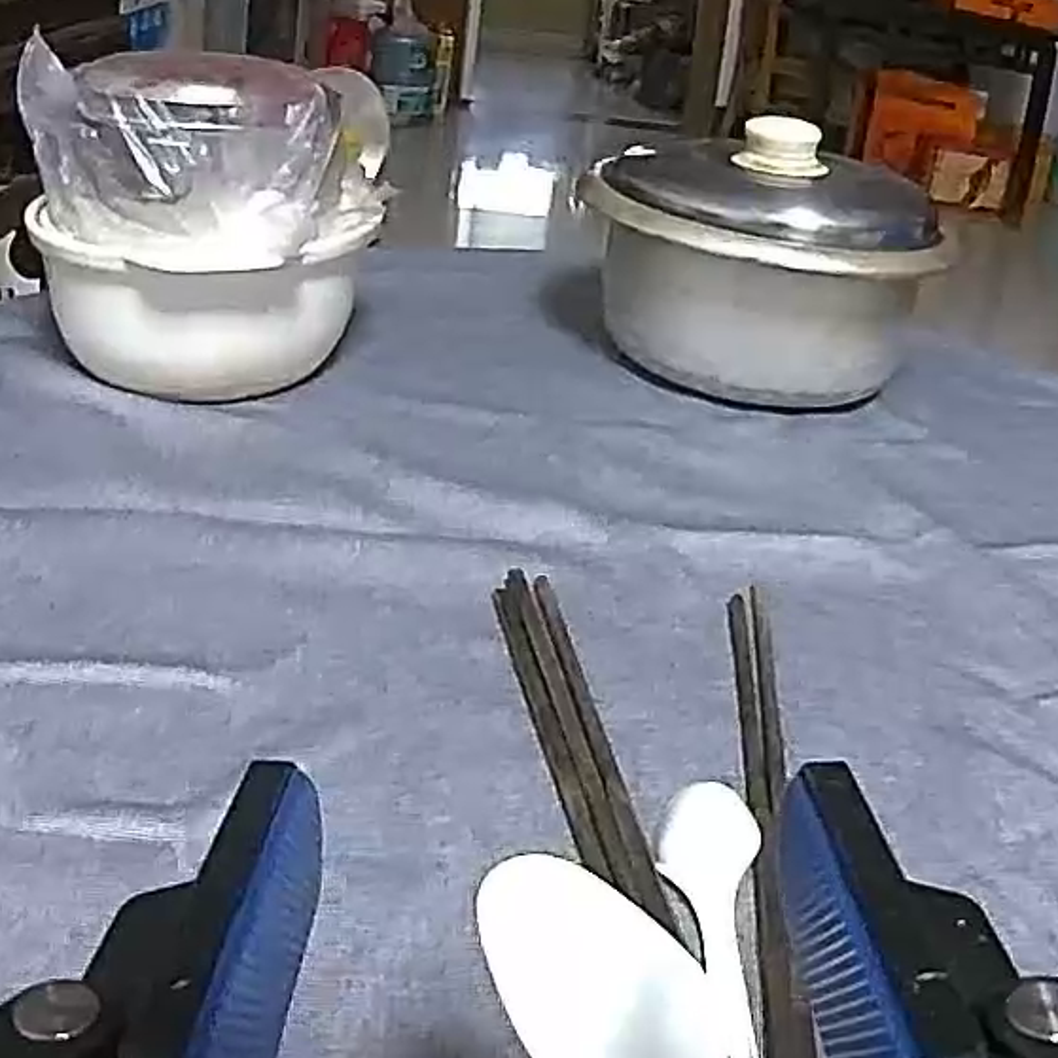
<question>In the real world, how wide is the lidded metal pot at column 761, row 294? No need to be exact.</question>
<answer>The real-world width of the lidded metal pot at column 761, row 294 is close to 0.19 m.</answer>
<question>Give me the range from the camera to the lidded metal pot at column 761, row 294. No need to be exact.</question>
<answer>The camera depth at the lidded metal pot at column 761, row 294 is 0.58 m.</answer>
